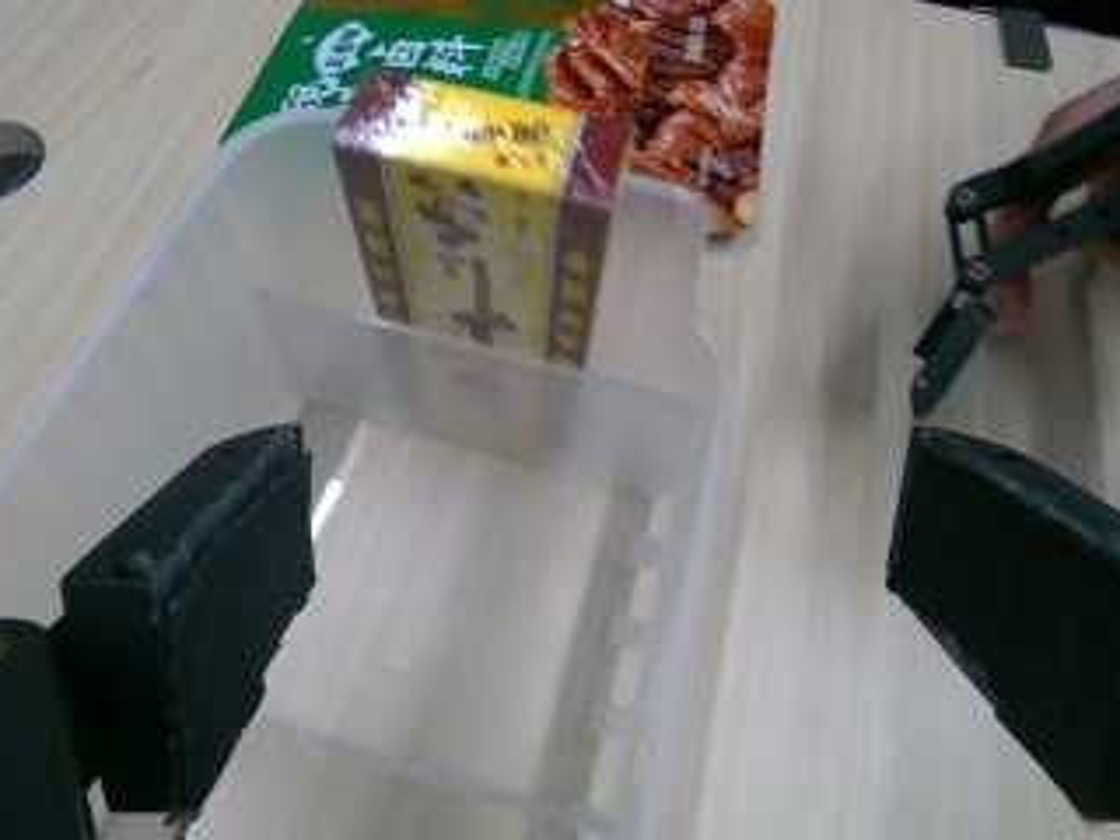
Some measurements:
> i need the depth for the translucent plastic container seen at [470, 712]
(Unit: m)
0.218 meters
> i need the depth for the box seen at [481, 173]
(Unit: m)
0.150 meters
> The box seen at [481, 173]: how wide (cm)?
5.6 centimeters
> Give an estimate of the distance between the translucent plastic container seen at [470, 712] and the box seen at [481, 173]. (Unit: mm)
149 millimeters
